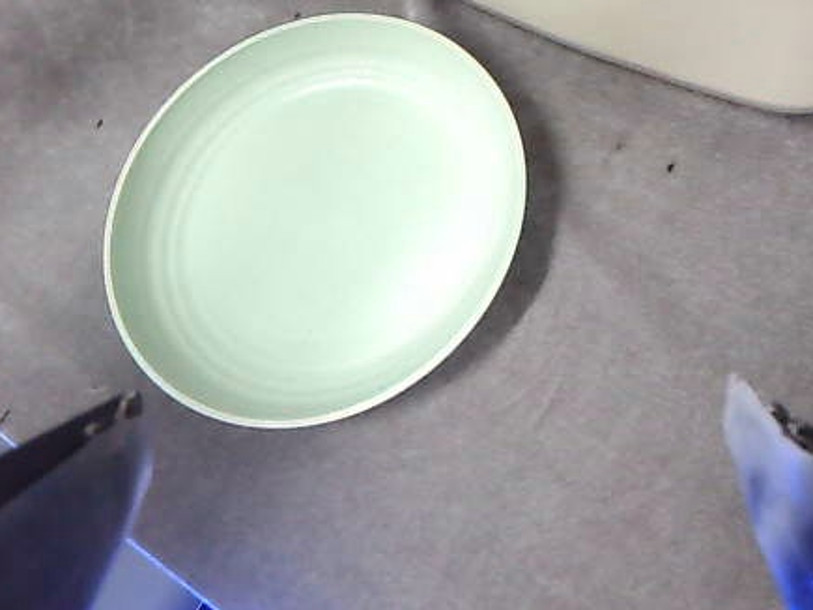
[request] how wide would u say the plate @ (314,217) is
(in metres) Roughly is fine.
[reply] 0.20 metres or so.
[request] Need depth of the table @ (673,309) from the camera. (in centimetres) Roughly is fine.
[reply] It's roughly 34 centimetres from the lens.
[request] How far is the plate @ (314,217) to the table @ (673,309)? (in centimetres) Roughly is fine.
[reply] 17 centimetres
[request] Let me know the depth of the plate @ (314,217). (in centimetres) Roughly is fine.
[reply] Its depth is about 39 centimetres.
